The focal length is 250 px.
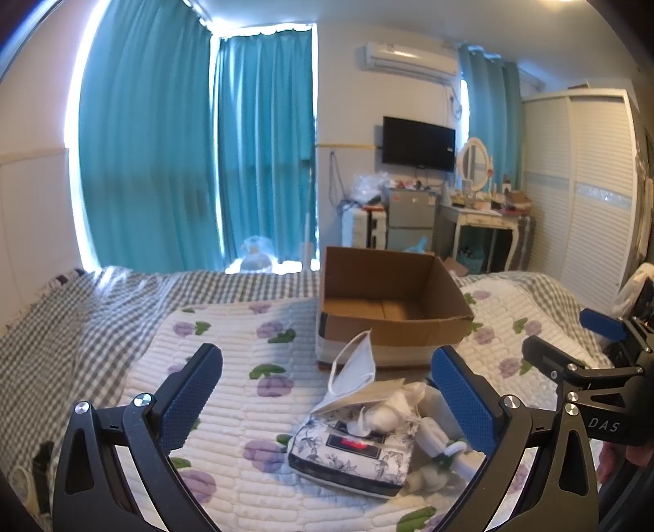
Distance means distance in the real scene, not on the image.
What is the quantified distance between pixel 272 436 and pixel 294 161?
218.5 centimetres

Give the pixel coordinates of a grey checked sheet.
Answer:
[82, 311]

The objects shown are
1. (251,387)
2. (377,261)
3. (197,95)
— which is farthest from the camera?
(197,95)

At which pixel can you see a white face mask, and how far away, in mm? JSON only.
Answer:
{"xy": [354, 364], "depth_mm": 254}

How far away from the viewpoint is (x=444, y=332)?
1.018 feet

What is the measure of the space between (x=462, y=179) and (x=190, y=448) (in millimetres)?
2520

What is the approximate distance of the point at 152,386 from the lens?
0.27 metres

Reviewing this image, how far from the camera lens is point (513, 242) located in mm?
1859

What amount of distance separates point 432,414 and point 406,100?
2389 mm

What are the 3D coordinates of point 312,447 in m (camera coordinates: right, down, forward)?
(-0.012, 0.161, 0.197)

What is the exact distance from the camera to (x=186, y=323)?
16.24 inches

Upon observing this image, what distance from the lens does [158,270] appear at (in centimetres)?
123.1

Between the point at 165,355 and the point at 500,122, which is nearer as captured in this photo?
the point at 165,355

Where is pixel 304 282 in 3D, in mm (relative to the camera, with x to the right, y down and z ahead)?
(-45, 15, 561)

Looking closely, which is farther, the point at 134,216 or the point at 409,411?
the point at 134,216

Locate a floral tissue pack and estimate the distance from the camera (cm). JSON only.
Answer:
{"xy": [352, 454], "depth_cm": 18.6}

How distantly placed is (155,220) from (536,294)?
1.67 metres

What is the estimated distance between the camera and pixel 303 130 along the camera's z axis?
6.472 ft

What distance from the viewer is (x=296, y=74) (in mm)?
1736

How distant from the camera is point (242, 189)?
6.849ft
